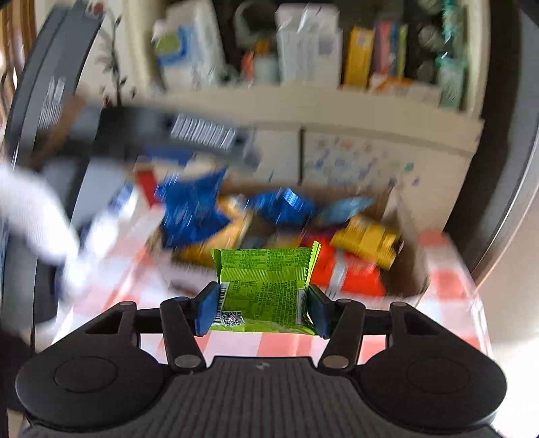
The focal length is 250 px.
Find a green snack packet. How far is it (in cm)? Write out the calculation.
Location: (264, 285)
Endpoints: (263, 331), (266, 249)
Size in pixels = √((266 − 263)² + (331 − 249)²) = 82 px
Physical size ≈ 4.8 cm
Depth = focal length × physical size / size in pixels = 250 × 4.8 / 82 = 14.6 cm
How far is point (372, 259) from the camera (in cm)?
22.6
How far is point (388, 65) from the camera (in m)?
0.28
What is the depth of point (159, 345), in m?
0.24
